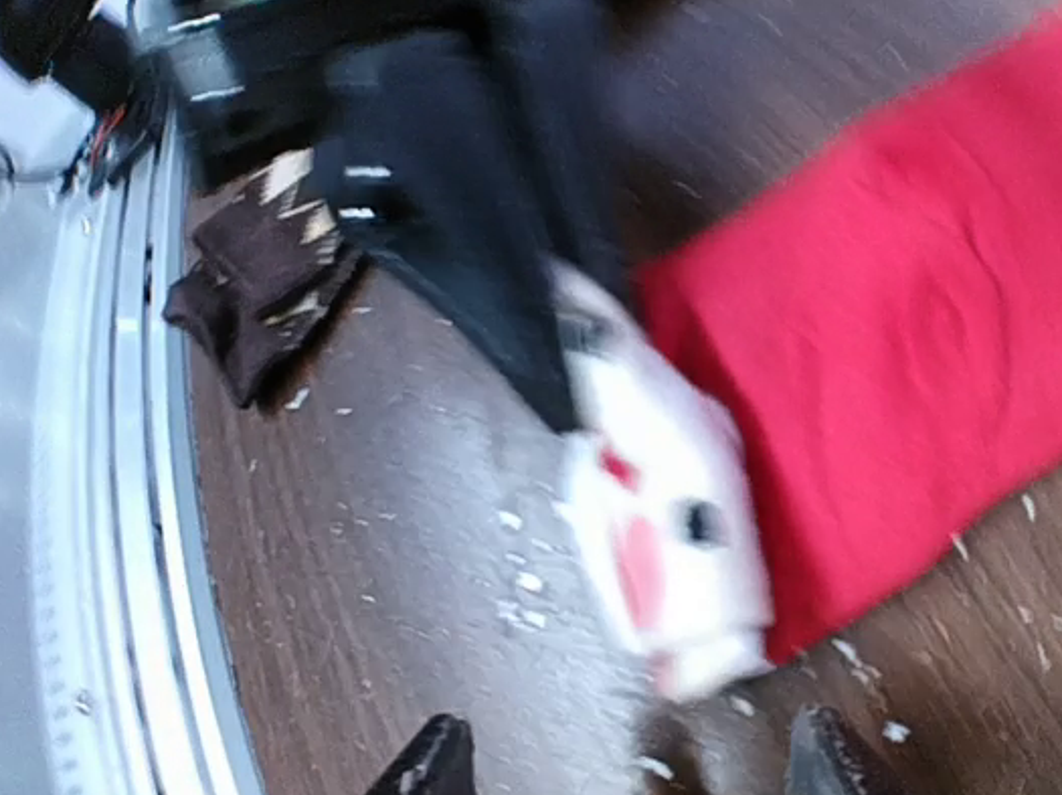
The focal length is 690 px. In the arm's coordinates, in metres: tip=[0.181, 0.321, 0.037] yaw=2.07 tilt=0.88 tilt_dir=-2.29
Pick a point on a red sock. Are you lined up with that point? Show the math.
Red sock: at (984, 282)
Going straight down, the gripper lands at: (701, 725)
Error right in the image ≈ 0.065 m
Error up in the image ≈ 0.078 m
Image right, in the arm's axes = (cos(yaw), sin(yaw)) = (cos(2.07), sin(2.07)) = (-0.479, 0.878)
Image up, in the arm's axes = (-sin(yaw), cos(yaw)) = (-0.878, -0.479)
Move = error right × image right + error up × image up = 0.065 × (-0.479, 0.878) + 0.078 × (-0.878, -0.479) = (-0.100, 0.020) m
Target = tip + move = (0.181, 0.321) + (-0.100, 0.020) = (0.081, 0.341) m
Length of the move = √((-0.100)² + 0.020²) = 0.102 m
Lined up (within 0.02 m)? 0.102 ≥ 0.02, so no
